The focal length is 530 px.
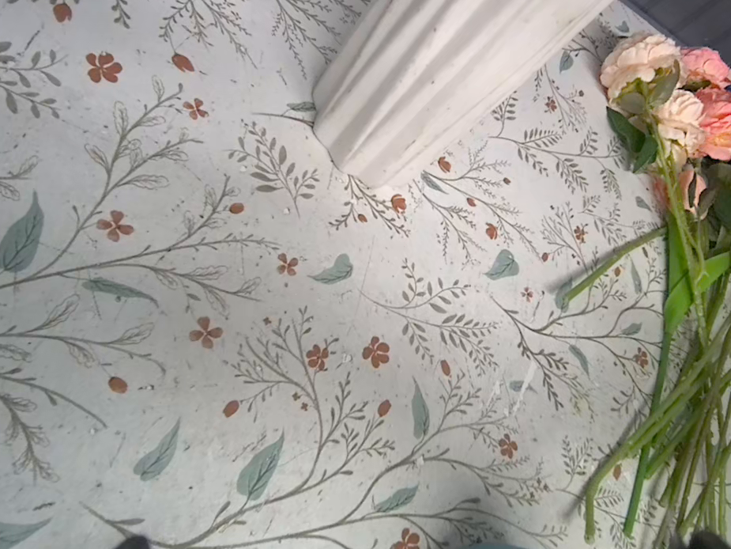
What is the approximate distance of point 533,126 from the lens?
43.2cm

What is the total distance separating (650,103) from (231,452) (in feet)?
1.47

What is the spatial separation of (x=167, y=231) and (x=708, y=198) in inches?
18.19

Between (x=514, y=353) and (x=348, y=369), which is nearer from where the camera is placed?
(x=348, y=369)

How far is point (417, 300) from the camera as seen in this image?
1.081 ft

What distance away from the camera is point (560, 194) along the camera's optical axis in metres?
0.42

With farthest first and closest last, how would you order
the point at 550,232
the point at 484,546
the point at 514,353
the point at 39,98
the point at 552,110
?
the point at 552,110 → the point at 550,232 → the point at 514,353 → the point at 484,546 → the point at 39,98

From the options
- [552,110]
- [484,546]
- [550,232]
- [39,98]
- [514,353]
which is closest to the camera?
[39,98]

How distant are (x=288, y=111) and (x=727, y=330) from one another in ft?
1.33

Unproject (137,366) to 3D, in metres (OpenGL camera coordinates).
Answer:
(-0.100, -0.038, -0.250)

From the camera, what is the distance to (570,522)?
13.22 inches

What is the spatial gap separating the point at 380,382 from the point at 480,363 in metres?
0.07

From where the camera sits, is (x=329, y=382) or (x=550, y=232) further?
(x=550, y=232)

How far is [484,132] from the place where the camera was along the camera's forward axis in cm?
40.1

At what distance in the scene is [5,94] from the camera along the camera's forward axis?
0.26 metres

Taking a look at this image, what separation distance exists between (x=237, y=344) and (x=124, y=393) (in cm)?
5.2

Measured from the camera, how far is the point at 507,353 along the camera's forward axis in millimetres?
351

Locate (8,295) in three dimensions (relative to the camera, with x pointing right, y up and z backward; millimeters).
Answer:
(-146, -8, -237)

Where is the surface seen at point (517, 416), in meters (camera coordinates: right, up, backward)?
(0.100, -0.086, -0.340)

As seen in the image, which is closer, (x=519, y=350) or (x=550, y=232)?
(x=519, y=350)

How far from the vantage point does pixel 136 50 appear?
0.29 metres

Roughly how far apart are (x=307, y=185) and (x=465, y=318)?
12.8cm

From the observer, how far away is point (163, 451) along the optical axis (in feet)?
0.81
